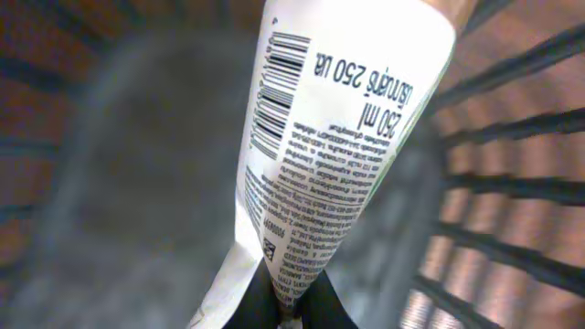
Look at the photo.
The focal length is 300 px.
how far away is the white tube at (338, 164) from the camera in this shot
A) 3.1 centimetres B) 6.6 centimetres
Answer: B) 6.6 centimetres
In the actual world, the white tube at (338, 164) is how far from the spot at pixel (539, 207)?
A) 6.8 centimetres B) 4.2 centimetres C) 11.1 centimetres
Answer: C) 11.1 centimetres
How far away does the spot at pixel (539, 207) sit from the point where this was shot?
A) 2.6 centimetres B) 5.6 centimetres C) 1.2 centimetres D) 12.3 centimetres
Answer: D) 12.3 centimetres
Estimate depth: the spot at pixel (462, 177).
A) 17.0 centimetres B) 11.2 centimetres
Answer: A) 17.0 centimetres
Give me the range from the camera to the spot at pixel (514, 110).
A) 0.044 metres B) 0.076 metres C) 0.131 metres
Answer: C) 0.131 metres
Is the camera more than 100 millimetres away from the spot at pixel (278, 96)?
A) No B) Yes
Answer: A) No
